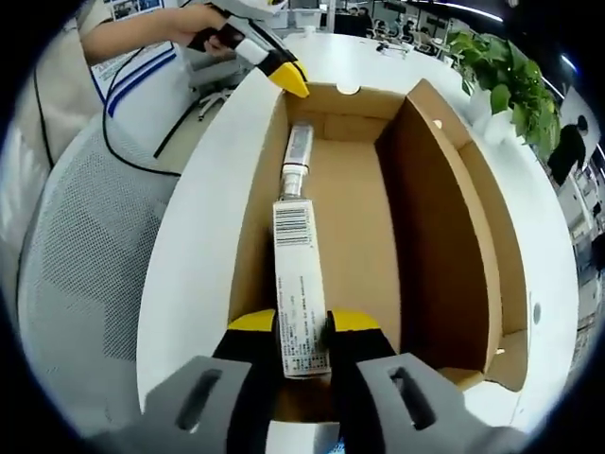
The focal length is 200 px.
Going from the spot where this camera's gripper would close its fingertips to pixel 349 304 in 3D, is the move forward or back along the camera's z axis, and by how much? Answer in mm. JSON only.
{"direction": "forward", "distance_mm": 36}

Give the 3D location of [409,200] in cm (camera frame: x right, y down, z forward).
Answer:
(11.5, -2.4, 19.2)

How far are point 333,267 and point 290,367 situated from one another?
0.347 ft

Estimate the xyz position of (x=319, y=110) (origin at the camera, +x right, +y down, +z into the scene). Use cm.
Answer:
(2.1, -14.2, 22.0)

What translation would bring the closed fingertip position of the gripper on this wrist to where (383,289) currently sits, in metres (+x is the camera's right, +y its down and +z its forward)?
(0.064, 0.007, 0.042)

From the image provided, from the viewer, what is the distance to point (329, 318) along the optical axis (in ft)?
0.336

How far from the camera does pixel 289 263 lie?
0.118 meters

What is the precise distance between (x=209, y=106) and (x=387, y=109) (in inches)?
79.59

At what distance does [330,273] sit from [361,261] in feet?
0.108

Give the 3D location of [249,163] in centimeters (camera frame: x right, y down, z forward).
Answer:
(-7.1, -7.9, 24.7)

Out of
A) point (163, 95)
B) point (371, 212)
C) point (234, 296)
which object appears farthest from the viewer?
point (163, 95)

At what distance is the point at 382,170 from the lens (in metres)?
0.237

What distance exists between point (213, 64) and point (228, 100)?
5.916 ft

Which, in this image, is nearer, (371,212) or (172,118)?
(371,212)

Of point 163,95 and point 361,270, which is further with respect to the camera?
point 163,95

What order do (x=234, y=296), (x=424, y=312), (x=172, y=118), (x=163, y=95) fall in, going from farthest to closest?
1. (x=172, y=118)
2. (x=163, y=95)
3. (x=424, y=312)
4. (x=234, y=296)

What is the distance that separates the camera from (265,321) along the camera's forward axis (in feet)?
0.307

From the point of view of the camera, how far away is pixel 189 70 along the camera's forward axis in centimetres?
134.2

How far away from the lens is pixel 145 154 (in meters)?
0.203

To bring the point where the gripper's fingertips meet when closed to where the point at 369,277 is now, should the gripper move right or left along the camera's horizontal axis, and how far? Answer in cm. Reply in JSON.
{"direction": "right", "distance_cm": 5.1}

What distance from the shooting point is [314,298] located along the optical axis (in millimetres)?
108

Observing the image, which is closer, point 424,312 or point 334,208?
point 424,312

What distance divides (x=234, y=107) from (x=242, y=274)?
1.142 feet

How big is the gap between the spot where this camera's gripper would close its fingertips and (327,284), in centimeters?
4.6

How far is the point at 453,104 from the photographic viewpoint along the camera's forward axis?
390 mm

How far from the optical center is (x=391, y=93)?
188mm

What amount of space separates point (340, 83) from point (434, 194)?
374 mm
